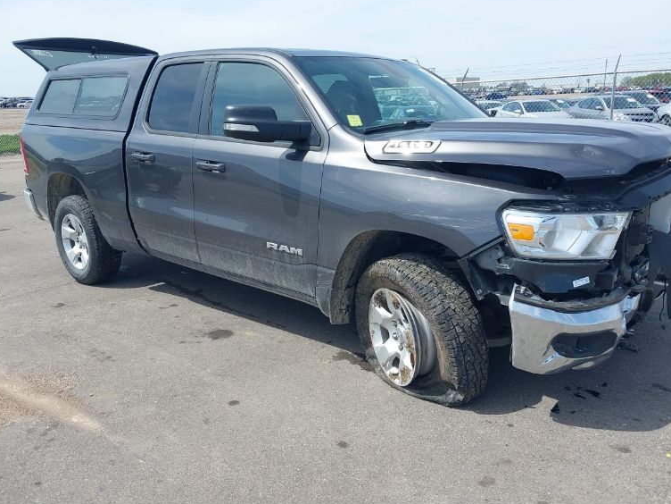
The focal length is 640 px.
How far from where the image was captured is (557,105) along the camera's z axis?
1597 centimetres

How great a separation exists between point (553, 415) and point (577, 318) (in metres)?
0.71

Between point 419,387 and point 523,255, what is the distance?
1057mm

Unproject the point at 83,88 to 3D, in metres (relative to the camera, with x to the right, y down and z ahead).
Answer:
(-2.24, -1.45, 5.71)

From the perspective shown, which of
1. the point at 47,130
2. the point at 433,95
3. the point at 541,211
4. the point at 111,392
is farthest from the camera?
the point at 47,130

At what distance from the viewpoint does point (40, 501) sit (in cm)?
281

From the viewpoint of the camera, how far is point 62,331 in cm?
480

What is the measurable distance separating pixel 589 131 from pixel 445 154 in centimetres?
75

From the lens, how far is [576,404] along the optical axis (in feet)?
11.5

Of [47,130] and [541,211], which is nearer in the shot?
[541,211]

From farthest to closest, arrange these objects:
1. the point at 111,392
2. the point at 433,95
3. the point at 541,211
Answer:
the point at 433,95, the point at 111,392, the point at 541,211

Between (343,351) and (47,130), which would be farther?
(47,130)

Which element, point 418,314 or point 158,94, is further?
point 158,94

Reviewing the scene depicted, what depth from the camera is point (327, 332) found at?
4.63 m

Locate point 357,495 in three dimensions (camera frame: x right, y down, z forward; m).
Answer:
(0.09, 1.04, 2.79)

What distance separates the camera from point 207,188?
4.41m

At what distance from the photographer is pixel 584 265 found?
2.97m

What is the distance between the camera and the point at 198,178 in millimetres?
4451

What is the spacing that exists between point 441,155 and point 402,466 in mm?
1511

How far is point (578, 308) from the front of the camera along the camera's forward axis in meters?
2.97

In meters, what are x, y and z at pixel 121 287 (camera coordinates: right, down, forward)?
(-1.95, 0.32, 5.89)

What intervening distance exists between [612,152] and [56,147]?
469 cm

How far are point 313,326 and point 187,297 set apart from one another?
1.37 m
